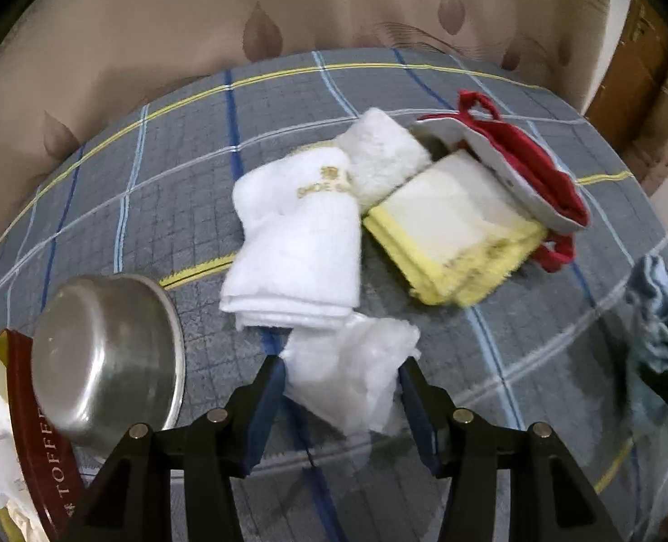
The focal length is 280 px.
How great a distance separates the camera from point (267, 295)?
10.0cm

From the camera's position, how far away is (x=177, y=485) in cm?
9.1

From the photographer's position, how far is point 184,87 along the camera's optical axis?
0.24 meters

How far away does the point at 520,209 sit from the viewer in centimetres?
10.5

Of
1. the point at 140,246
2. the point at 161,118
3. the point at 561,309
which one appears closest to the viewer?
the point at 561,309

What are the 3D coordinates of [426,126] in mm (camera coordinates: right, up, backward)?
(48, 77, -128)

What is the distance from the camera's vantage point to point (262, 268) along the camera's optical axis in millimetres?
100

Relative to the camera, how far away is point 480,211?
11.3 cm

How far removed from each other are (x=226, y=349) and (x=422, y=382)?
0.305ft

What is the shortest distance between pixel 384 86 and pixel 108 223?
29.1 centimetres

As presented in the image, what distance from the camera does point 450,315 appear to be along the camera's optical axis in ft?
0.44

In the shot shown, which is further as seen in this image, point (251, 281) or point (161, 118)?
point (161, 118)

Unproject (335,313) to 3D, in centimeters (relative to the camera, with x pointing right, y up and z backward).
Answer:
(0.1, -1.6, -10.5)

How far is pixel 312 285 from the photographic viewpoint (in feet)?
0.33

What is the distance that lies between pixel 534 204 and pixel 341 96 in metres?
0.21

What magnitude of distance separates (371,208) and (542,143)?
9.73 inches

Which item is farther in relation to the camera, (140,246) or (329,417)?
(140,246)
